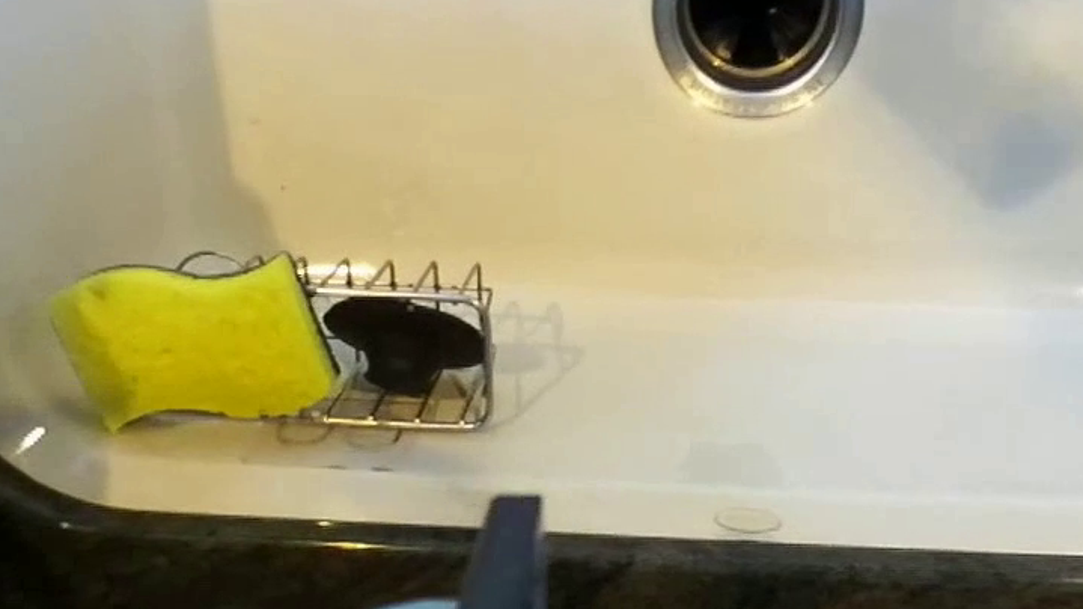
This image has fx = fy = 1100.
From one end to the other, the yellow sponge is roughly 5 inches.
